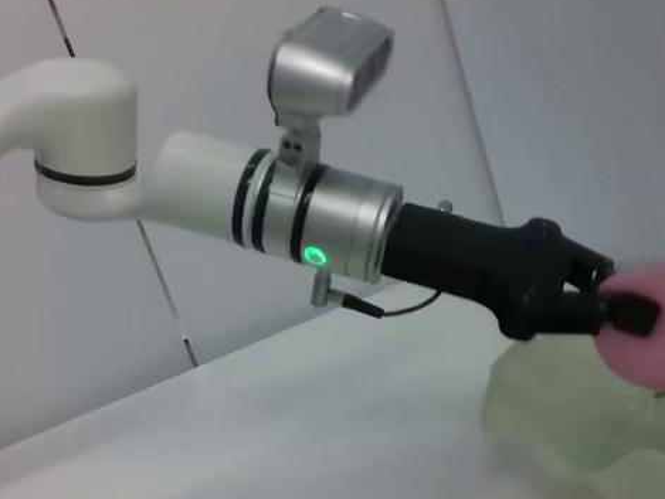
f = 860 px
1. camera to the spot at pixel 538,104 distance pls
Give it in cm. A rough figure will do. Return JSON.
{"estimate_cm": 80}
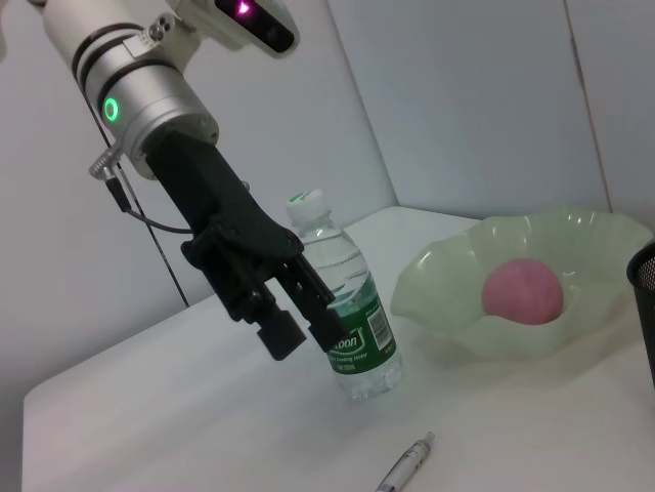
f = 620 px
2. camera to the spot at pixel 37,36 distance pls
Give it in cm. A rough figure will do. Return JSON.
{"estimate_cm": 79}
